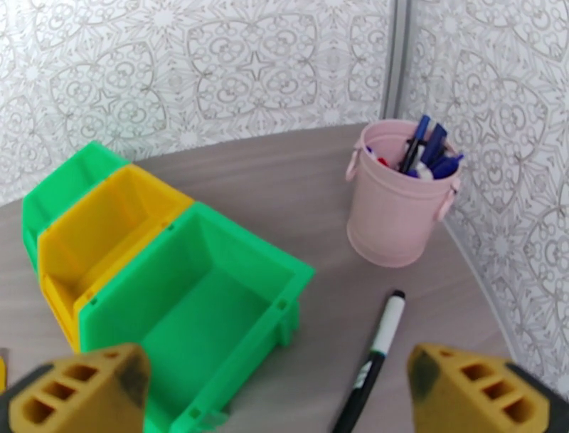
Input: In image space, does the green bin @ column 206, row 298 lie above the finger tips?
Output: Yes
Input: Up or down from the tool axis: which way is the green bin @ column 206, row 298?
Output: Down
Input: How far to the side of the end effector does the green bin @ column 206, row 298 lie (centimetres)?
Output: 8 centimetres to the left
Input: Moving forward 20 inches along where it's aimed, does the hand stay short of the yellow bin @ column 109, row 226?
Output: No
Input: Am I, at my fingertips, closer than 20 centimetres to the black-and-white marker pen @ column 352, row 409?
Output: Yes
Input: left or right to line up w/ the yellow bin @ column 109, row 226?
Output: Left
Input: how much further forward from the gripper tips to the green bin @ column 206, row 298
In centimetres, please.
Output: Approximately 15 centimetres
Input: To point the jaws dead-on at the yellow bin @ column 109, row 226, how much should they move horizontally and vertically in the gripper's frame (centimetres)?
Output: 20 centimetres to the left / 6 centimetres down
